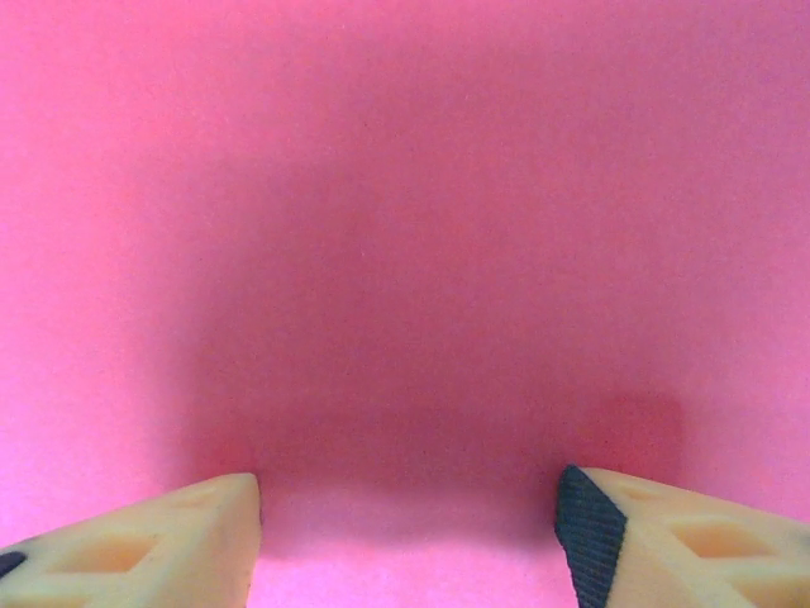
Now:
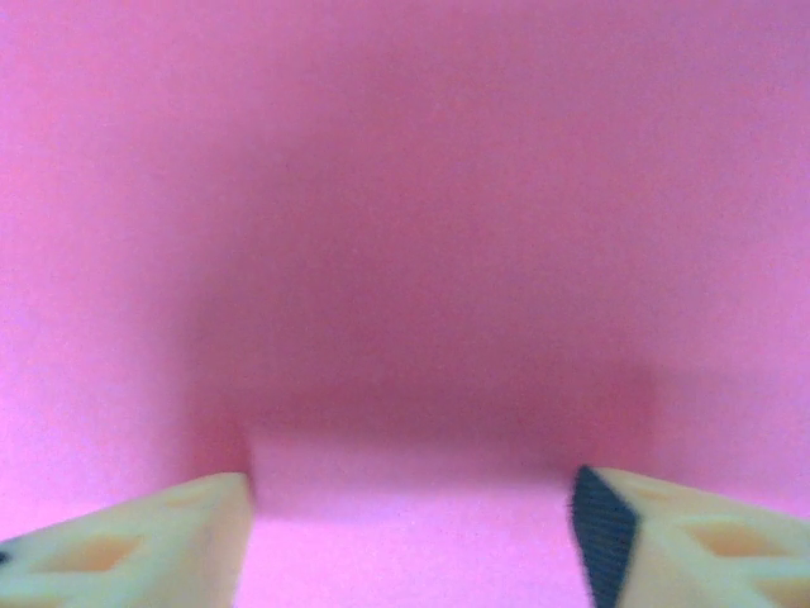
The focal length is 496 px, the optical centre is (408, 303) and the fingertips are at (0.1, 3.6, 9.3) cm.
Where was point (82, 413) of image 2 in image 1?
[86, 425]
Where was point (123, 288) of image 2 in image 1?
[131, 298]
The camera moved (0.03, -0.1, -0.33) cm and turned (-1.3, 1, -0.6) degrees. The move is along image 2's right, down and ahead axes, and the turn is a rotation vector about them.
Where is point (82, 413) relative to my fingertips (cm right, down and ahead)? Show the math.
In image 1: (86, 425)
Lens distortion: small
Corrected for the turn = (86, 425) rotated by (1.3, -1, 0.6) degrees = (74, 411)
Disparity in x = 74 − 82 = -8 px, too small to triangulate
Depth ≈ 9.7 cm
Right of the camera = (x − centre x) × depth ÷ focal length = (82 − 408) × 9.7 ÷ 496 = -6.4 cm
Down from the camera = (y − centre y) × depth ÷ focal length = (413 − 303) × 9.7 ÷ 496 = 2.2 cm
Offset = (right, down, depth) − fingertips = (-6.4, 2.2, 9.7) − (0.1, 3.6, 9.3) = (-6.5, -1.4, 0.4) cm
Would the fingertips close on that exact spot? no
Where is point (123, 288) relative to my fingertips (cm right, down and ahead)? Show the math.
In image 1: (131, 298)
Lens distortion: small
Corrected for the turn = (131, 298) rotated by (1.3, -1, 0.6) degrees = (119, 284)
Disparity in x = 119 − 123 = -4 px, too small to triangulate
Depth ≈ 9.1 cm
Right of the camera = (x − centre x) × depth ÷ focal length = (123 − 408) × 9.1 ÷ 496 = -5.2 cm
Down from the camera = (y − centre y) × depth ÷ focal length = (288 − 303) × 9.1 ÷ 496 = -0.3 cm
Offset = (right, down, depth) − fingertips = (-5.2, -0.3, 9.1) − (0.1, 3.6, 9.3) = (-5.3, -3.9, -0.2) cm
Would the fingertips close on that exact spot? no
